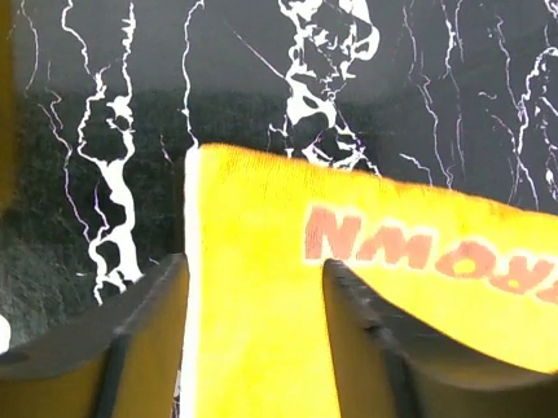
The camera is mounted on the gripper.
The towel at column 264, row 408 sideways from the fingers: how far?
Close to 0.3cm right.

